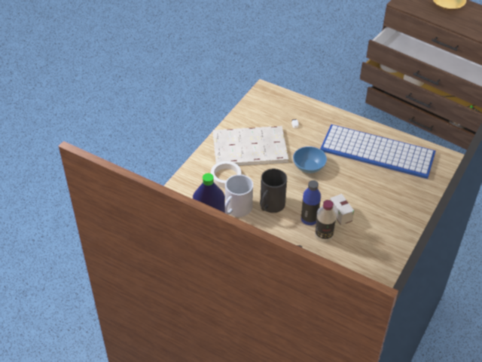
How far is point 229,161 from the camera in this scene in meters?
2.429

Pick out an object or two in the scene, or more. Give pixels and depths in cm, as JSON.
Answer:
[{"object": "mug", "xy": [239, 201], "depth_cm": 223.8}]

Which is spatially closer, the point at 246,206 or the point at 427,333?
the point at 246,206

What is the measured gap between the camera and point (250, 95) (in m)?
2.680

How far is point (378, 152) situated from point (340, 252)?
42.9 cm

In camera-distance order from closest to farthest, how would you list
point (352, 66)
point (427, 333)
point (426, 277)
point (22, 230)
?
point (426, 277)
point (427, 333)
point (22, 230)
point (352, 66)

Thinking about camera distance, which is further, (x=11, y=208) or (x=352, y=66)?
(x=352, y=66)

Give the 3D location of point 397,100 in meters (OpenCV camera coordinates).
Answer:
(0.753, -0.387, 3.639)

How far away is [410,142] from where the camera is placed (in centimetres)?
252.0

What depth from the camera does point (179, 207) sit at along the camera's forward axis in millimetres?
1706

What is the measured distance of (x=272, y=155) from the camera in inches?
96.34

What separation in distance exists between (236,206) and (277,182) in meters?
0.154

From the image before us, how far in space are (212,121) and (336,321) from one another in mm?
2125

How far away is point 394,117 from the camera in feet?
12.186

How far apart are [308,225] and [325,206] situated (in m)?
0.151

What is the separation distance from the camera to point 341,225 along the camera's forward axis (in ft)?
7.432

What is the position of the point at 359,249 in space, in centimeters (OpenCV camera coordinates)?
(34.6, 19.9, 220.4)

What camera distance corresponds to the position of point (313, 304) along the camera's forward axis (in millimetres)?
1676
